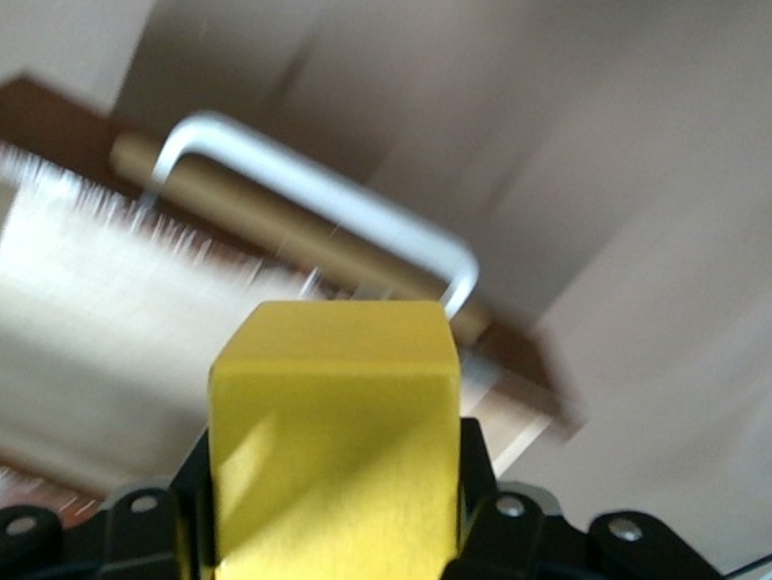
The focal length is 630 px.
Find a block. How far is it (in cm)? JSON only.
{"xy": [334, 445], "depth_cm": 13.0}
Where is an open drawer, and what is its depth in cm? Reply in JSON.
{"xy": [93, 318], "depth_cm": 37.2}
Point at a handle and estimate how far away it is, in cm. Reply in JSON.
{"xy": [321, 196], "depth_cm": 28.8}
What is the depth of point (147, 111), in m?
0.427
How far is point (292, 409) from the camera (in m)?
0.129
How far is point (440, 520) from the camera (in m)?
0.131
